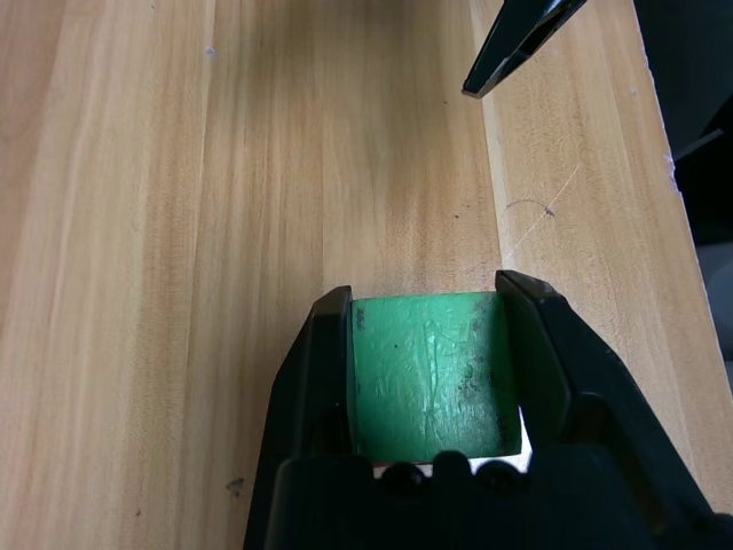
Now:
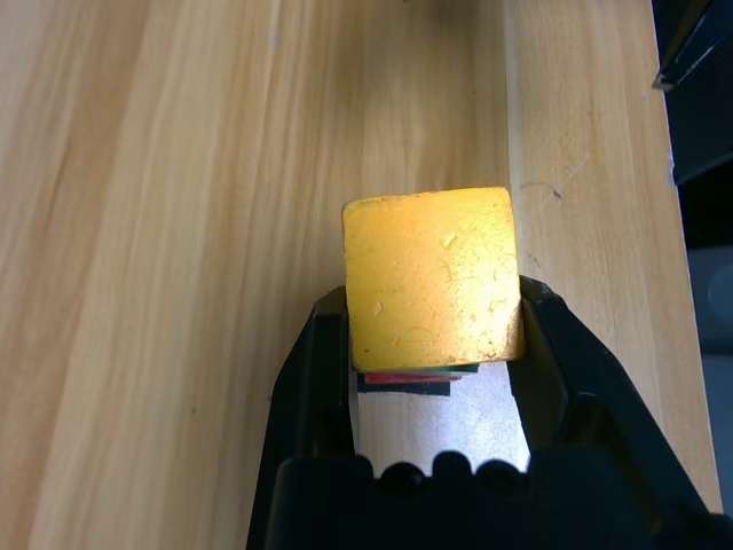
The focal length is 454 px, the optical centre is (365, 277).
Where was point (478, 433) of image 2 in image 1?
hidden
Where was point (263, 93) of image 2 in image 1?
[203, 118]
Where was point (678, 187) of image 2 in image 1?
[682, 191]
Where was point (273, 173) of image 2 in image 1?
[219, 211]
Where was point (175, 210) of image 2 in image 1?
[105, 264]
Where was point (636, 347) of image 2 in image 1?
[655, 383]
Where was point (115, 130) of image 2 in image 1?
[27, 173]
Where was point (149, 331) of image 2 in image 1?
[80, 416]
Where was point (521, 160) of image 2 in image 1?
[505, 175]
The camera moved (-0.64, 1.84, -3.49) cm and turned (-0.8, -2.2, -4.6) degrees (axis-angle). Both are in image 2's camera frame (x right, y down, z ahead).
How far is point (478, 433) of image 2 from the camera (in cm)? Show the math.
Match in image 1: hidden, so can't triangulate
Estimated depth ≈ 21.5 cm
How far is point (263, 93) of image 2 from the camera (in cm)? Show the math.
Match in image 1: (203, 118)
Lens distortion: small
With the camera's turn undone = (203, 118) rotated by (0.8, 2.2, 4.6) degrees = (235, 101)
Disparity in x = 235 − 263 = -28 px
Pixels from centre = 235 − 365 = -130 px
Depth = (focal length × move right − pixels from centre × move ahead) / disparity = (454 × (-0.64) − (-130) × (-3.49)) / (-28) = (-290.56 − 453.7) / (-28) = -744.26 / (-28) = 26.6 cm
